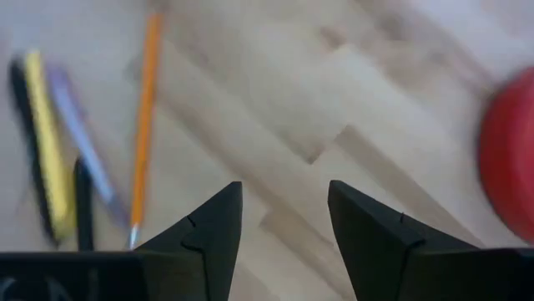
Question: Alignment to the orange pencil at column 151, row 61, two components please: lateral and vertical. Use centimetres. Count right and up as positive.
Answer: -10.1, +4.7

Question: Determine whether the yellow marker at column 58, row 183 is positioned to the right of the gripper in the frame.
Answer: no

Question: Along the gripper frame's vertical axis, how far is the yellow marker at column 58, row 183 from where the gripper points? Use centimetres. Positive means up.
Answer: -3.8

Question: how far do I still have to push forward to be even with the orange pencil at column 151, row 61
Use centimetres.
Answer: 12.9

